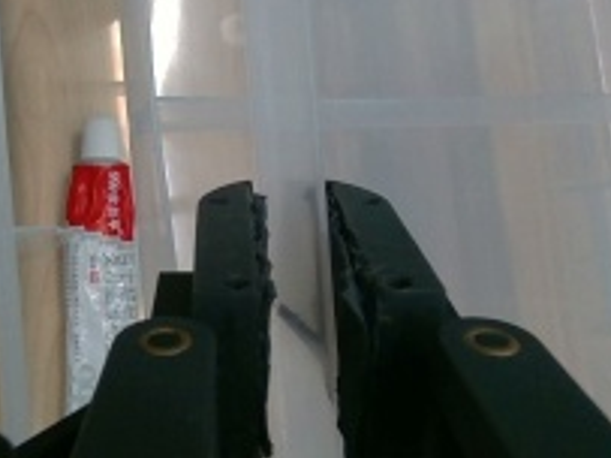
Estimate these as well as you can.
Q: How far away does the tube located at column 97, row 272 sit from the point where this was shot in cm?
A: The camera is 23.4 cm from the tube located at column 97, row 272.
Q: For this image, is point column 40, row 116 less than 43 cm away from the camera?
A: yes
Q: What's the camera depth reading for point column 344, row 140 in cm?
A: I'd estimate 18.0 cm.
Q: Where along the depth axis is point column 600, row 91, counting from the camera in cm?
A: About 22.3 cm.
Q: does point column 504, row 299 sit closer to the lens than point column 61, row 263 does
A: yes
